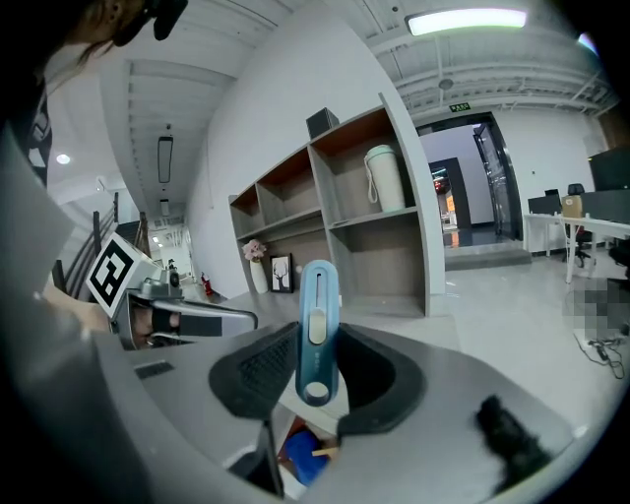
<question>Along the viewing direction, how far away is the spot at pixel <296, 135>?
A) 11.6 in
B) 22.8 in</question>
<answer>B</answer>
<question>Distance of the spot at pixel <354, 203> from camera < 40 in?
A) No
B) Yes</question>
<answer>B</answer>
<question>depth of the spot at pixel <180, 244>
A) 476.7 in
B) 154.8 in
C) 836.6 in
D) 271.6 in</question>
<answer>B</answer>
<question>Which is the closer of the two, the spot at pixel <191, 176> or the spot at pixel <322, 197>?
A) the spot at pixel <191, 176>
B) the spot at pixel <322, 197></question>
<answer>B</answer>
